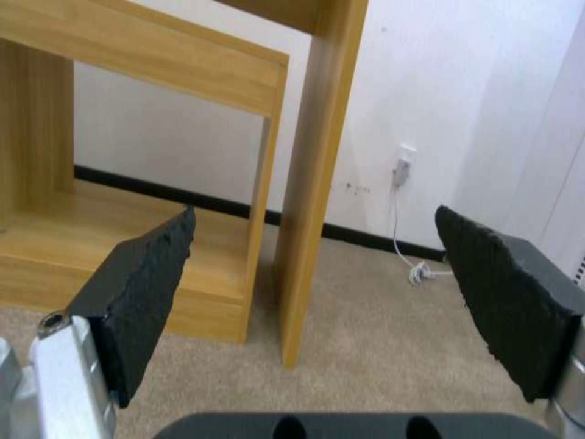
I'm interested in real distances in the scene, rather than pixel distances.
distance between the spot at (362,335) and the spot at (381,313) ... 14.7 cm
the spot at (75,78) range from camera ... 107.0 cm
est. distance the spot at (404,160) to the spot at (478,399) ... 78.5 cm
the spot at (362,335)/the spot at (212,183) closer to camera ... The spot at (362,335)
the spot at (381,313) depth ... 96.7 cm
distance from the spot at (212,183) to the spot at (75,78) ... 55.7 cm
